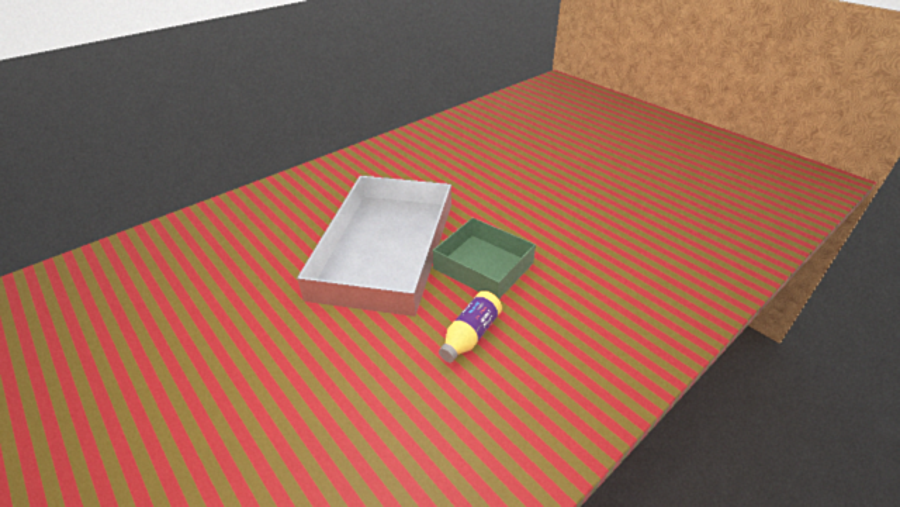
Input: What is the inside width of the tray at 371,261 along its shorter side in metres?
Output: 0.22 metres
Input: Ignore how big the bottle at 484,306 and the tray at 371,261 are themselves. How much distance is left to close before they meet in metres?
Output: 0.08 metres
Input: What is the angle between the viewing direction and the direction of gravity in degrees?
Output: 50 deg
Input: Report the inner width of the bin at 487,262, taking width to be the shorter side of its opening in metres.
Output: 0.14 metres
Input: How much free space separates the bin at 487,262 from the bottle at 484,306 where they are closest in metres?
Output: 0.04 metres
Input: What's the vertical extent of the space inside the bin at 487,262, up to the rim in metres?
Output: 0.05 metres
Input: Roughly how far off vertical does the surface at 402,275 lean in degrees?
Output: 90 deg
